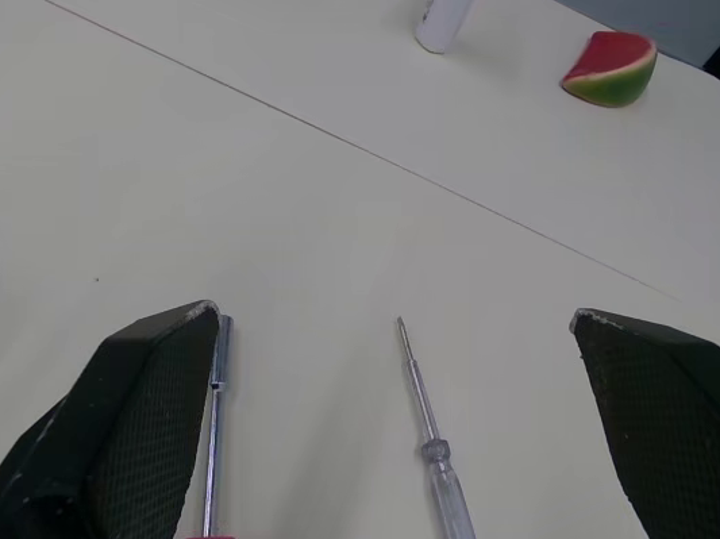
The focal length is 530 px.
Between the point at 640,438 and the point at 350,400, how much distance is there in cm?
14.8

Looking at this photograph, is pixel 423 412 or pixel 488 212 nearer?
pixel 423 412

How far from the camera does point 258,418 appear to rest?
20.2 cm

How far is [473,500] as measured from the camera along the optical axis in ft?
0.666

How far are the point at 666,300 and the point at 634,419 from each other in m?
0.273

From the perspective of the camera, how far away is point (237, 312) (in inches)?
8.89

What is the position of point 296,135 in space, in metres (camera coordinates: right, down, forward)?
(-0.037, -0.077, 0.306)

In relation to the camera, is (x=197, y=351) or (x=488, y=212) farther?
(x=488, y=212)

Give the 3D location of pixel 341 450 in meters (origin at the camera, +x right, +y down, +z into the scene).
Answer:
(-0.007, 0.070, 0.203)

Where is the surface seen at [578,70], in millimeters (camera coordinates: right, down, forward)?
(185, -168, 450)

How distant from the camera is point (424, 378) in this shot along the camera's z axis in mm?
232

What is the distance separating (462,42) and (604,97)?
12.9 cm

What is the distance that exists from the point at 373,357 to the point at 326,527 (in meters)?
0.073

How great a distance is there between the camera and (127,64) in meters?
0.299

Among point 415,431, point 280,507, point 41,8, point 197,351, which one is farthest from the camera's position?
point 41,8

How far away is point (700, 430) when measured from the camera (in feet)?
0.218

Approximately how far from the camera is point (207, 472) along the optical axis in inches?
7.13

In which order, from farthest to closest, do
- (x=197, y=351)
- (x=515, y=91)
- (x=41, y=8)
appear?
(x=515, y=91) → (x=41, y=8) → (x=197, y=351)

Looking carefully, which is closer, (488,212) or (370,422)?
(370,422)

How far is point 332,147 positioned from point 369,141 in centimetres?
2.6

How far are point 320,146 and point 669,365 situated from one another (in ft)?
0.846

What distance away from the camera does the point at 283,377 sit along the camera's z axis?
214 mm

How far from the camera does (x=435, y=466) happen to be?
0.204 metres
